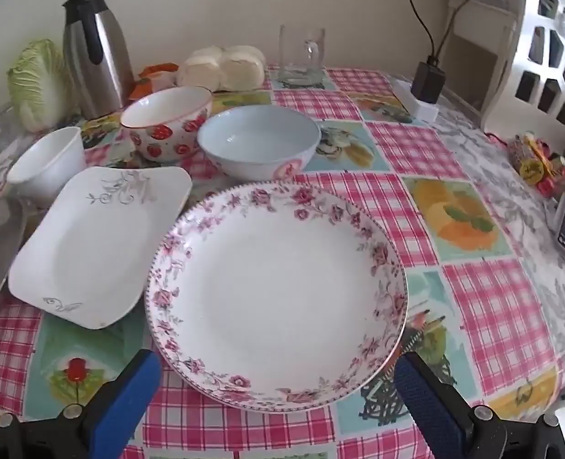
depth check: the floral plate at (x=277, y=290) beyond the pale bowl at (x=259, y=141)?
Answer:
no
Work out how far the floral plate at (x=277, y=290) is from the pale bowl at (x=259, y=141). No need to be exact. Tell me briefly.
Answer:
Estimated: 163 mm.
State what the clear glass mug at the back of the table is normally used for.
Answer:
It is normally used for holding drinks.
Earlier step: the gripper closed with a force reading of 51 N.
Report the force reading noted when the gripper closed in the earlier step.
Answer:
51 N
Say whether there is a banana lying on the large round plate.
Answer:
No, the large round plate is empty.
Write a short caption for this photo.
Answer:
Dishes on a colourful checked tablecloth
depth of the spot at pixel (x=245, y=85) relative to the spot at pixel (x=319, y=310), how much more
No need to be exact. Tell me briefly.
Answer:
Approximately 244 mm.
